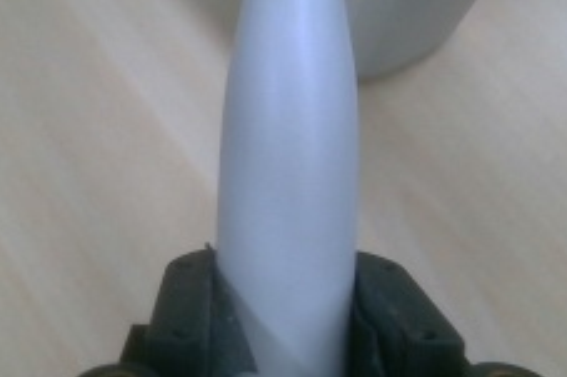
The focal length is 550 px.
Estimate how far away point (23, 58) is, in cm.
23.3
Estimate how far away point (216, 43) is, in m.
0.24
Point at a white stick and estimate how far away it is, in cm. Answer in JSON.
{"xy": [290, 116], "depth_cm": 8.7}
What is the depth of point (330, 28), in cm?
9.0
